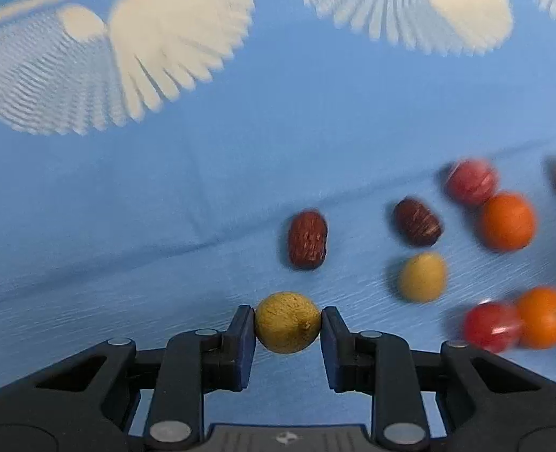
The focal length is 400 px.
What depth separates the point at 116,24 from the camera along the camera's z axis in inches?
11.57

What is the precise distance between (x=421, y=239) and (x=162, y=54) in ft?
0.77

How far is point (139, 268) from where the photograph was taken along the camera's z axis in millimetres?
216

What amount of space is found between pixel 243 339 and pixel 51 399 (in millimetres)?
58

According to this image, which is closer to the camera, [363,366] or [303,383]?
[363,366]

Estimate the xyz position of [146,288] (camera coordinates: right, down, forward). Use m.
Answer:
(-0.073, 0.035, 0.211)

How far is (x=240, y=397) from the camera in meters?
0.19

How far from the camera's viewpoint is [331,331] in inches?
4.69

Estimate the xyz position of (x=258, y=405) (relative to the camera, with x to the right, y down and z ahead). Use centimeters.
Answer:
(-1.0, 9.0, 18.6)

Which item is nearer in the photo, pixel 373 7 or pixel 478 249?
pixel 478 249

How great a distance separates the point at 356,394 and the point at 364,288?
5.8 cm

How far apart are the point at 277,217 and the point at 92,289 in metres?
0.12

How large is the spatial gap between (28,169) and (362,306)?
0.24 meters

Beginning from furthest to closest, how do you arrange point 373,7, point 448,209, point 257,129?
point 373,7
point 257,129
point 448,209

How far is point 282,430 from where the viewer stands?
6.2 centimetres

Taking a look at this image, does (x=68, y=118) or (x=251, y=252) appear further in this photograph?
(x=68, y=118)

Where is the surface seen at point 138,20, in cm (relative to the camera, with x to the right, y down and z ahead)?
(-12.1, -17.6, 29.6)

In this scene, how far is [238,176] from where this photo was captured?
0.797 ft

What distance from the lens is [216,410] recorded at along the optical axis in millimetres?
185

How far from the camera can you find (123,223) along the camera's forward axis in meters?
0.23

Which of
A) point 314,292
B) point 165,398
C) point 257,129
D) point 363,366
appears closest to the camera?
point 165,398

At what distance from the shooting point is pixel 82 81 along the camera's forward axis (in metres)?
0.27

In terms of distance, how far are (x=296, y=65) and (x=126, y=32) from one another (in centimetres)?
15.0
